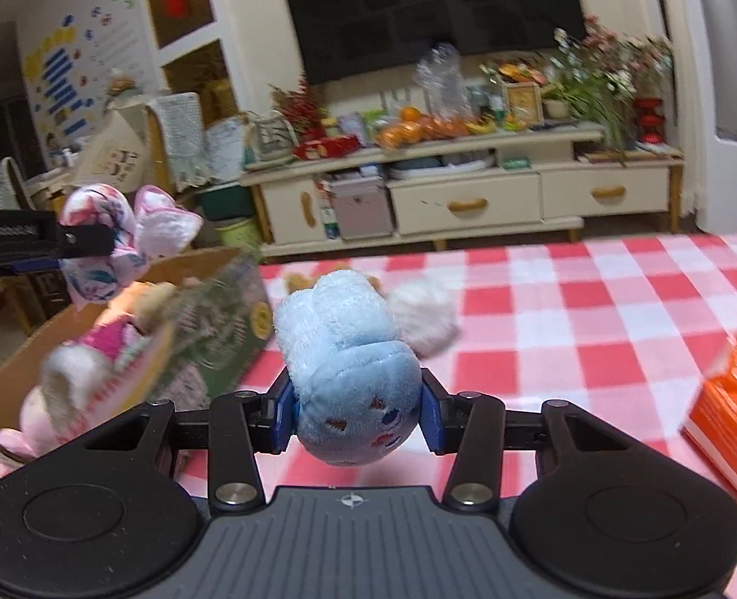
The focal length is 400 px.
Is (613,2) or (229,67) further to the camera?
(229,67)

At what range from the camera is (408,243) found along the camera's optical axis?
1574mm

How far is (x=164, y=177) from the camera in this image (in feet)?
4.688

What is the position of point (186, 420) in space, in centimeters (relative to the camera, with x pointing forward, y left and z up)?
(8.9, 4.4, -3.0)

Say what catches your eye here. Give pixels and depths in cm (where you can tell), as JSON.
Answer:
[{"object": "light blue plush toy", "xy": [349, 364], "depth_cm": 11.5}, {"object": "box", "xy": [206, 326], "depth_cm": 31.0}, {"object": "white fluffy ball", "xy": [425, 318], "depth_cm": 34.0}, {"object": "partly hidden brown bear", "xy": [298, 280]}, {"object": "red checked tablecloth", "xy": [596, 326], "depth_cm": 32.7}]

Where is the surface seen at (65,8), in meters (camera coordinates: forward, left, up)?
(1.460, 1.897, 1.795)

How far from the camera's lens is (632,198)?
117.5cm

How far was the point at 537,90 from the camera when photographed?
121.0 cm

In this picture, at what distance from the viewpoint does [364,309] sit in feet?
0.427

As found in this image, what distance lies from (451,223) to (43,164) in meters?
2.928

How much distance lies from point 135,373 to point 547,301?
36.6 centimetres

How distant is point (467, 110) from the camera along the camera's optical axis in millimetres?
1246

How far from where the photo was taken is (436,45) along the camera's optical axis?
1.292 metres

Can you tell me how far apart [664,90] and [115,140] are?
2170mm

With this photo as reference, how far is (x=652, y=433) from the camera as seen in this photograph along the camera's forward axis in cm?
21.3

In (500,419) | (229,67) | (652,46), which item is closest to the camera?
(500,419)

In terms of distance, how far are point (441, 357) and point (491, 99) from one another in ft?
4.329

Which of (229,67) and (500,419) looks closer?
(500,419)
